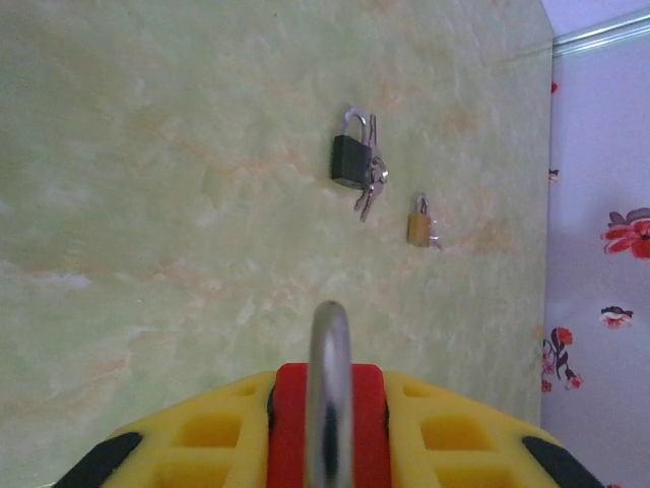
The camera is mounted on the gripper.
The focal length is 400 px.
Find the depth of the spot at x=84, y=79. About 5.8 inches.
Give the depth of the red padlock at x=296, y=432 relative to the camera. I'd estimate 2.5 inches.
Given the spot at x=237, y=147 and the silver shackle at x=330, y=347, return the one closer to the camera. Pretty sure it's the silver shackle at x=330, y=347.
I'd like the distance from the camera to the spot at x=359, y=382. Somewhere near 2.8 inches.
I want the one farther from the camera, the spot at x=594, y=374 or the spot at x=207, y=177. My answer is the spot at x=594, y=374.
